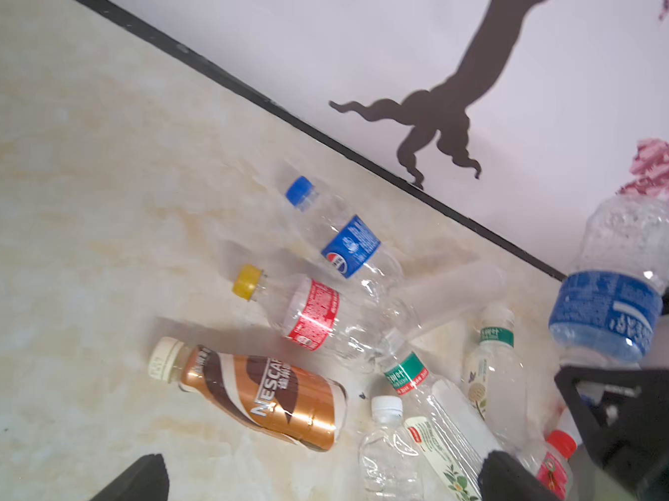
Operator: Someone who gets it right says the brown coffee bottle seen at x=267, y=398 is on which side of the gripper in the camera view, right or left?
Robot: Left
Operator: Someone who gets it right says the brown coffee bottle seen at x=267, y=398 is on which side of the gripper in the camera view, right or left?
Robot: Left
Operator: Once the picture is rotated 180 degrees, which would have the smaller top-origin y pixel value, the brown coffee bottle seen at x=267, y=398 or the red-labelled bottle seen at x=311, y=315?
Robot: The brown coffee bottle
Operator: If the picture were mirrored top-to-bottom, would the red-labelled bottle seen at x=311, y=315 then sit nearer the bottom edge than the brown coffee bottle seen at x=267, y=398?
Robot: Yes
